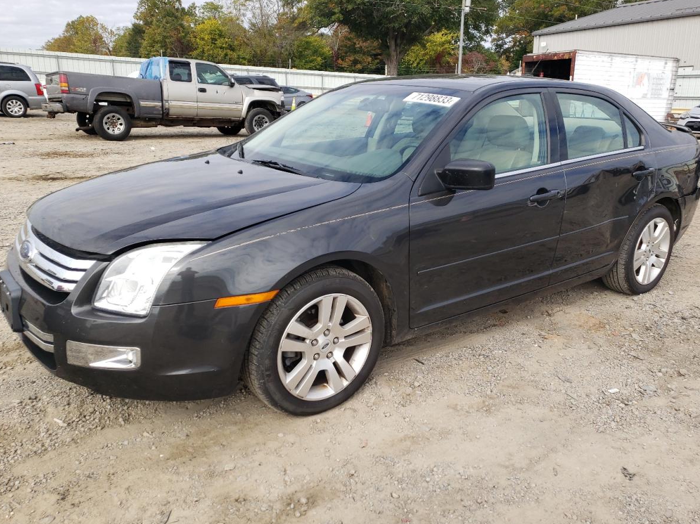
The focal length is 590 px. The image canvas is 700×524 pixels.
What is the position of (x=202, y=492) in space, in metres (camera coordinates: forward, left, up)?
(2.38, 0.59, -0.92)

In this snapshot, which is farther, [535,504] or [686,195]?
[686,195]

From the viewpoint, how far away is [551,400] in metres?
3.15

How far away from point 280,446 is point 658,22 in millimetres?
47922

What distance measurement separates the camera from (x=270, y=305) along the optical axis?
8.56 feet

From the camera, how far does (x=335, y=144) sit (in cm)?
353

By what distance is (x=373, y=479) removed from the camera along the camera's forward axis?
8.17 ft

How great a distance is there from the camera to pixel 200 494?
2.37m

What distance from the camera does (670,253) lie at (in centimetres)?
488

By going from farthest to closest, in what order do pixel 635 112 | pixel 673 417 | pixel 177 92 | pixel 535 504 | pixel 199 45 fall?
pixel 199 45 → pixel 177 92 → pixel 635 112 → pixel 673 417 → pixel 535 504

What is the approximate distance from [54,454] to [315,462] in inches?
44.5

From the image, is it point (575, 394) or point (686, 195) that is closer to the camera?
point (575, 394)

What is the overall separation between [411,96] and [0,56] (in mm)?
29965

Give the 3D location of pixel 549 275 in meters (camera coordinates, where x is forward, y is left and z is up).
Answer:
(3.83, -1.29, -0.09)

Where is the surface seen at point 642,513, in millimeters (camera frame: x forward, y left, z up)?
(2321, -1146, -987)

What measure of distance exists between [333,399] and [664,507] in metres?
1.48

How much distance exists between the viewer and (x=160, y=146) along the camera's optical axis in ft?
43.7

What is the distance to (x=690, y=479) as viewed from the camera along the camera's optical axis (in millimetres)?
2526

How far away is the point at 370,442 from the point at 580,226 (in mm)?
2104

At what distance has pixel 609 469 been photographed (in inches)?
102

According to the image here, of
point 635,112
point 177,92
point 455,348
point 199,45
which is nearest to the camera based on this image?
point 455,348

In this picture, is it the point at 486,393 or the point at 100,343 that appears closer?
the point at 100,343

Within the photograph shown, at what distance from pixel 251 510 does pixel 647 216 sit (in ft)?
11.8
